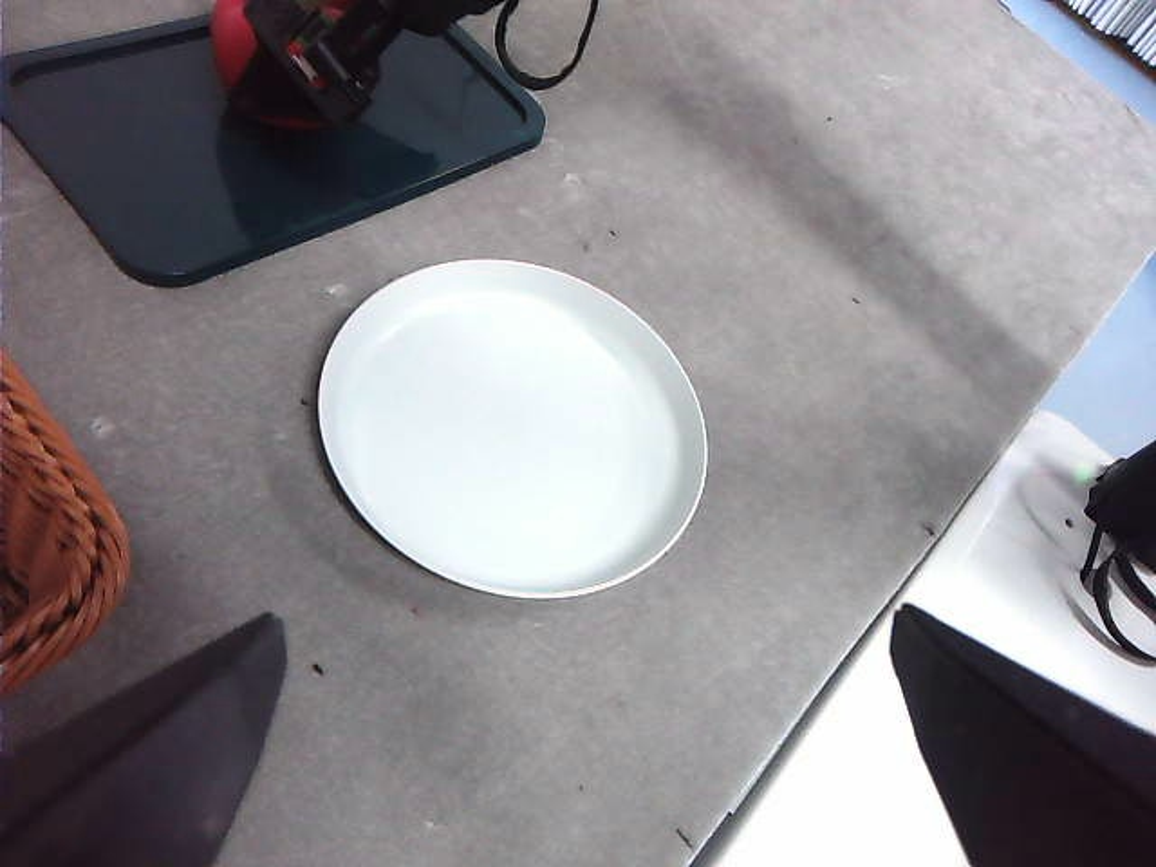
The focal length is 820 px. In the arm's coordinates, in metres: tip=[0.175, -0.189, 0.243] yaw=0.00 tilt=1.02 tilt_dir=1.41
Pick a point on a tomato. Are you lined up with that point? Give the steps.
Tomato: at (232, 44)
Where the gripper would land if lowered straight down: below the picture
Offset right in the picture: about -0.150 m
Offset up in the picture: about 0.355 m
Picture right, in the arm's axes = (cos(yaw), sin(yaw)) = (cos(0.00), sin(0.00)) = (1.000, 0.000)
Picture up, in the arm's axes = (-sin(yaw), cos(yaw)) = (0.000, 1.000)
Move = offset right * picture right + offset up * picture up = -0.150 * (1.000, 0.000) + 0.355 * (0.000, 1.000) = (-0.150, 0.355) m
Target = tip + move = (0.175, -0.189) + (-0.150, 0.355) = (0.025, 0.166) m
Length of the move = sqrt((-0.150)^2 + 0.355^2) = 0.385 m
Lined up (within 0.02 m)? 0.385 >= 0.02, so no
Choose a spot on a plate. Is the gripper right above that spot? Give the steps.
Plate: at (510, 425)
Where the gripper would land if lowered straight down: below the picture
Offset right in the picture: about 0.012 m
Offset up in the picture: about 0.195 m
Picture right, in the arm's axes = (cos(yaw), sin(yaw)) = (cos(0.00), sin(0.00)) = (1.000, 0.000)
Picture up, in the arm's axes = (-sin(yaw), cos(yaw)) = (0.000, 1.000)
Move = offset right * picture right + offset up * picture up = 0.012 * (1.000, 0.000) + 0.195 * (0.000, 1.000) = (0.012, 0.195) m
Target = tip + move = (0.175, -0.189) + (0.012, 0.195) = (0.187, 0.006) m
Length of the move = sqrt(0.012^2 + 0.195^2) = 0.195 m
Lined up (within 0.02 m)? 0.195 >= 0.02, so no
